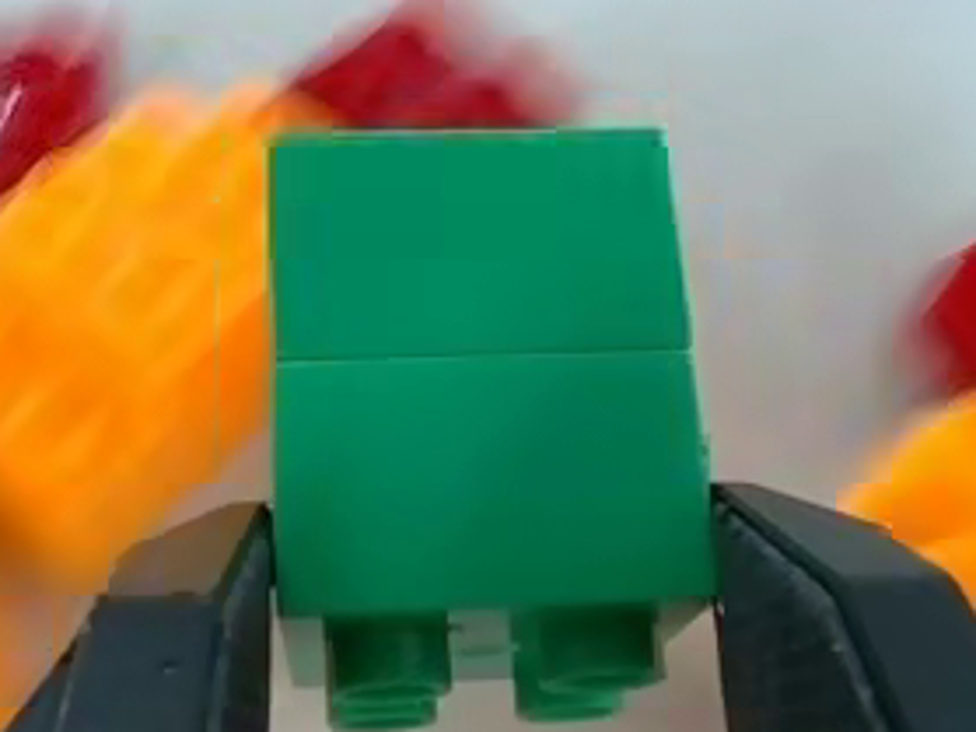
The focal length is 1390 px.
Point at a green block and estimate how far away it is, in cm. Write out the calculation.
Location: (488, 408)
Edges: (274, 436), (700, 415)
Apparent span = sqrt((700 - 274)^2 + (436 - 415)^2) = 427 px
Actual span: about 3.1 cm
Distance from the camera = focal length * actual span / apparent span = 1390 * 3.1 / 427 = 10.1 cm
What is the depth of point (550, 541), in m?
0.096
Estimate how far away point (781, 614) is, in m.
0.082
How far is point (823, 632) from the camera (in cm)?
7.5
